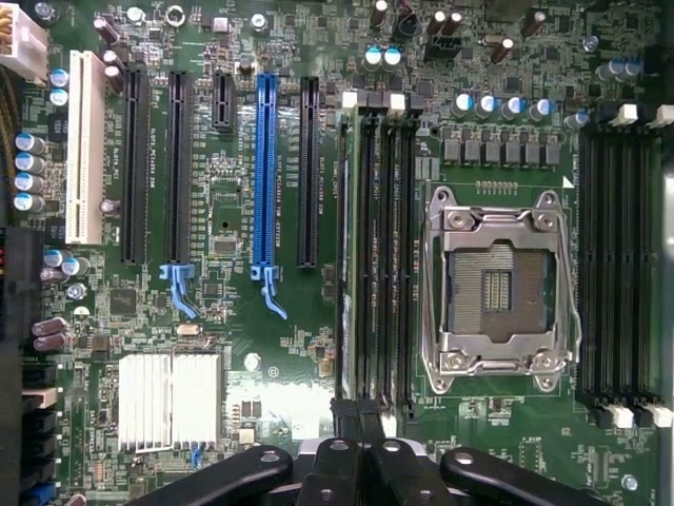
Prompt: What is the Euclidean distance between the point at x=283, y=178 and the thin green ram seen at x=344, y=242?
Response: Just about 0.044 m.

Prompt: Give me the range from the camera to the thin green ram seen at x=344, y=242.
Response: 0.207 m, roughly.

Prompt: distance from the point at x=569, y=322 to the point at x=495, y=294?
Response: Around 0.042 m.

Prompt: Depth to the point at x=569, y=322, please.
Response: Somewhere near 0.213 m.

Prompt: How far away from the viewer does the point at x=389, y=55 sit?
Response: Estimated at 0.201 m.

